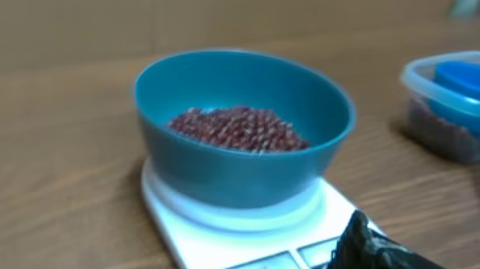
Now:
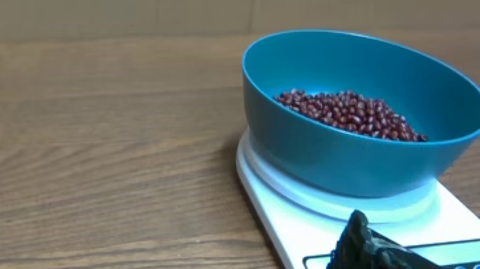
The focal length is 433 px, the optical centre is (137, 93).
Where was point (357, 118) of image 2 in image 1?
[248, 131]
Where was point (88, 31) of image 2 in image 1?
out of view
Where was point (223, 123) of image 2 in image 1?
[128, 149]
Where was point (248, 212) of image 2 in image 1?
[154, 236]
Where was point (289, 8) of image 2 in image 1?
[189, 27]
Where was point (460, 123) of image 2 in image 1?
[331, 127]
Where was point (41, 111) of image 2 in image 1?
out of view
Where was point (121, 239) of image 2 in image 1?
out of view
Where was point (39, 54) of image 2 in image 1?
out of view
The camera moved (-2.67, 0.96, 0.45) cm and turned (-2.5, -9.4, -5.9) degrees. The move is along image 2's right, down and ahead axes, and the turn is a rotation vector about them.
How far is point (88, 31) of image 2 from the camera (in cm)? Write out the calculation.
Same point in image 1: out of view, so can't triangulate
Depth by eye ≈ 61.1 cm
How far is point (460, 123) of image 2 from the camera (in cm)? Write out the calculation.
Same point in image 1: (331, 127)
Lens distortion: too large to triangulate
Depth by eye ≈ 30.1 cm
